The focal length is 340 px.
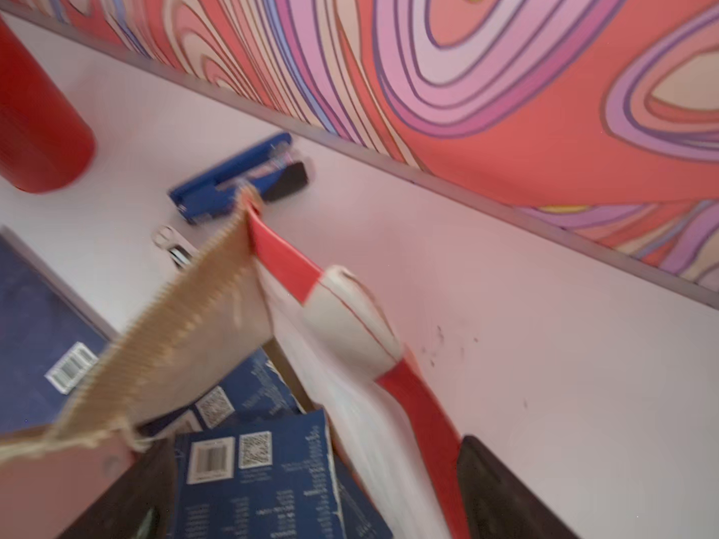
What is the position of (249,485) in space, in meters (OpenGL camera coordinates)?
(-0.085, -0.153, -0.250)

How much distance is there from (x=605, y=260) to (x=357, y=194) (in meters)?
0.310

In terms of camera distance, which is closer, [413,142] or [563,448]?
[563,448]

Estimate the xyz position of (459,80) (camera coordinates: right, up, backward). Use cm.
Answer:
(9.9, 17.9, -35.6)

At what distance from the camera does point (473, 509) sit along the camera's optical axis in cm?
9.1

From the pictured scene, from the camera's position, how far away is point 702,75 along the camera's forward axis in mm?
293

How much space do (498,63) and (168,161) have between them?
0.374 m

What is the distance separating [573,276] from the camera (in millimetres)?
426

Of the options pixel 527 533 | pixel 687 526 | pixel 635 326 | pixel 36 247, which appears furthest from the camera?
pixel 635 326

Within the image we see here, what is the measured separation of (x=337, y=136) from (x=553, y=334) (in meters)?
0.345

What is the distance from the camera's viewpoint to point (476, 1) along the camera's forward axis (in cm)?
29.5

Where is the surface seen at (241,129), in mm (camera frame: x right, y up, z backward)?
(-156, 171, -423)

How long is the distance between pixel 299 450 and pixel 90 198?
0.352m

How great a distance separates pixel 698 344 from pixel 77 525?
0.557 meters

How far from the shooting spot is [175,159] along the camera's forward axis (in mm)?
393

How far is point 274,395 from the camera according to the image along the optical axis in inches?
12.25

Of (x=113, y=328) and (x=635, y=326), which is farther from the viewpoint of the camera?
(x=635, y=326)

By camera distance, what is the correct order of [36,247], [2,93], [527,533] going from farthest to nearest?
[36,247]
[2,93]
[527,533]

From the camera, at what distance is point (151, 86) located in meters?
0.423

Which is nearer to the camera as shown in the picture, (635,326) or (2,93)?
(2,93)

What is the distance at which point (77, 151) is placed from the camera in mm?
354

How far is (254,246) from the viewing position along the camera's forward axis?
161 millimetres

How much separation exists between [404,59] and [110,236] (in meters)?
0.367
